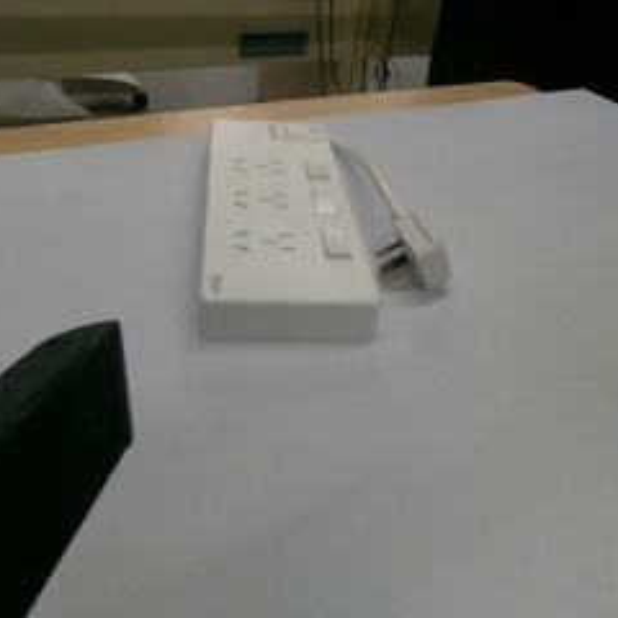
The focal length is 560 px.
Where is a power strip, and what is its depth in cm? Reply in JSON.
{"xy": [289, 289], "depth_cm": 26.6}
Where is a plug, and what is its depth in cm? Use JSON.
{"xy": [423, 253], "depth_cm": 29.5}
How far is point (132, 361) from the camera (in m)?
0.25
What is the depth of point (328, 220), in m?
0.32
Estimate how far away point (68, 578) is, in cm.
17.5
